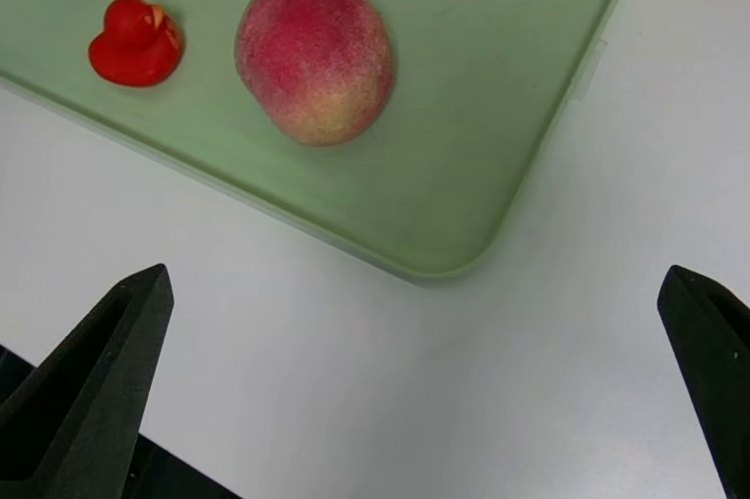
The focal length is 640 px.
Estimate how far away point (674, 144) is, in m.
0.292
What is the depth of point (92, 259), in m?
0.369
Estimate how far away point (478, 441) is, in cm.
30.5
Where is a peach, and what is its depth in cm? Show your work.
Position in the image: (310, 43)
Edges: (258, 101), (377, 11)
Span in the image = √((377 − 258)² + (101 − 11)²) = 149 px
True span ≈ 6.7 cm
Depth = focal length × true span ÷ span in the image = 640 × 6.7 ÷ 149 = 28.8 cm
